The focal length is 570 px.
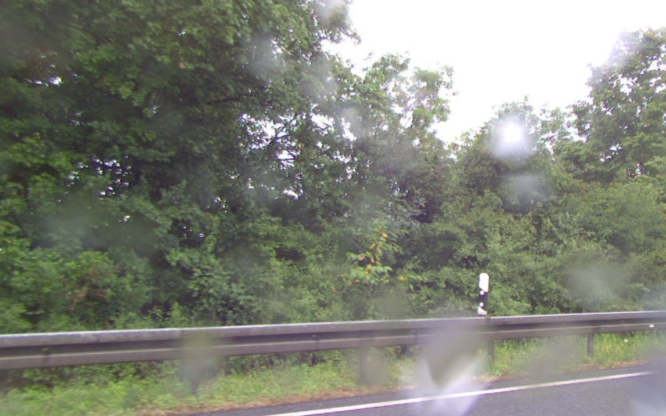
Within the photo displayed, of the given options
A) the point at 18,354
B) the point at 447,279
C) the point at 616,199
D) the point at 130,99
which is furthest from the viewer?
the point at 616,199

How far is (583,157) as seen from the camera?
63.8 ft

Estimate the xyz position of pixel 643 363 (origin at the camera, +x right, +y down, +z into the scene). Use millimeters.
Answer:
(4492, 2151, 7718)

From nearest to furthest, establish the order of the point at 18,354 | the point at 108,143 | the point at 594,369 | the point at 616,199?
the point at 18,354 → the point at 594,369 → the point at 108,143 → the point at 616,199

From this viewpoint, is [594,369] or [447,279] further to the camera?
[447,279]

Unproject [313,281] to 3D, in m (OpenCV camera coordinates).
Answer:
(-0.30, 1.14, 9.20)

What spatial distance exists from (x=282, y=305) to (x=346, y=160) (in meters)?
6.20

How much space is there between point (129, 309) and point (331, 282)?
2.96m

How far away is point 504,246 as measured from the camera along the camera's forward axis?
34.0 ft

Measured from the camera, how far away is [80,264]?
7709 millimetres

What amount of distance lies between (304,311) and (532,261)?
17.9 ft

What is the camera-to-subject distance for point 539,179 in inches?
502

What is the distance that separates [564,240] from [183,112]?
26.1 feet

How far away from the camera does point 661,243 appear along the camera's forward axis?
40.2 feet

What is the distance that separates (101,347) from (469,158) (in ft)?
29.6

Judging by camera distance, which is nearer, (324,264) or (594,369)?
(594,369)

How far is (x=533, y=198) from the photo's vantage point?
42.3 ft

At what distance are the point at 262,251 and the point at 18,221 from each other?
3.54 metres

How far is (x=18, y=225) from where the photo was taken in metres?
8.46

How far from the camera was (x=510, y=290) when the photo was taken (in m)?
9.80

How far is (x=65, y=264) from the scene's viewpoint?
7.72 m

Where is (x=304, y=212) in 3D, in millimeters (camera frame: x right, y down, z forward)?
(-548, 83, 11647)

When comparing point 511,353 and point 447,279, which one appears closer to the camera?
point 511,353
